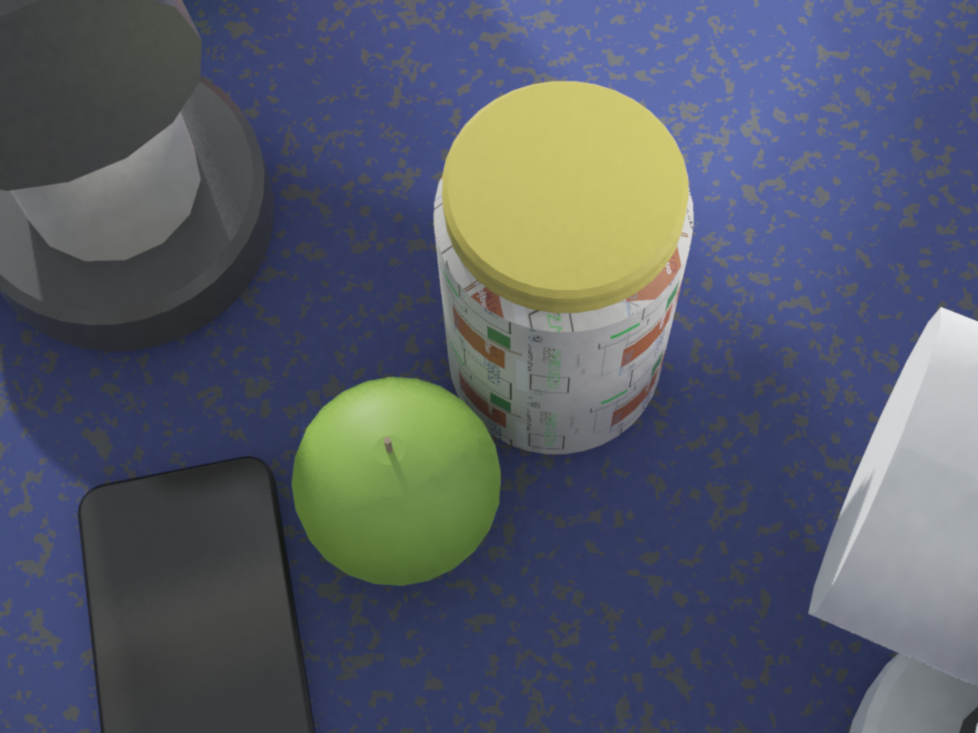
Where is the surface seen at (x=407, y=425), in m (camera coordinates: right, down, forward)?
(-0.029, 0.021, 0.535)

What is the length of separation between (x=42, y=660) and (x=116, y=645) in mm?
31

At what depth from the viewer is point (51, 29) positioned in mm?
443

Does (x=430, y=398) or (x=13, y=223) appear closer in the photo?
(x=430, y=398)

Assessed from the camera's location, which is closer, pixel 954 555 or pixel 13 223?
pixel 954 555

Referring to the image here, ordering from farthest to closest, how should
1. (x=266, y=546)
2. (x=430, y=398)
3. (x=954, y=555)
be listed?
1. (x=266, y=546)
2. (x=430, y=398)
3. (x=954, y=555)

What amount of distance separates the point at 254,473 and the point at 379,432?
0.082m

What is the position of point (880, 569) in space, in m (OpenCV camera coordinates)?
(0.117, 0.061, 0.456)

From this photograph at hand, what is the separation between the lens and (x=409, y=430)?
535 millimetres

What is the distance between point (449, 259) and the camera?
49.5 cm

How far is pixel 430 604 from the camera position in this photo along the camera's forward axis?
1.909 feet

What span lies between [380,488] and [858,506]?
16.0 cm

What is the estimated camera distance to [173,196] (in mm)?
588

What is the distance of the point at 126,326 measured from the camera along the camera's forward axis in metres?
0.597

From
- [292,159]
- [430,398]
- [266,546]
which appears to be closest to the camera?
[430,398]

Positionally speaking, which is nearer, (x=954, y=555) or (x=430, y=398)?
(x=954, y=555)

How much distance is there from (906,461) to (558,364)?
0.121m

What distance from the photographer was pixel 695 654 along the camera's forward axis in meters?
0.573

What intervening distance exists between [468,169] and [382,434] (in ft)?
0.338

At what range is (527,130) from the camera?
491mm

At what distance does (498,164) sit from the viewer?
487mm

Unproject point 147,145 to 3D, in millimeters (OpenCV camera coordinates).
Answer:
(-123, -80, 550)

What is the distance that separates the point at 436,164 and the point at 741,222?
131mm
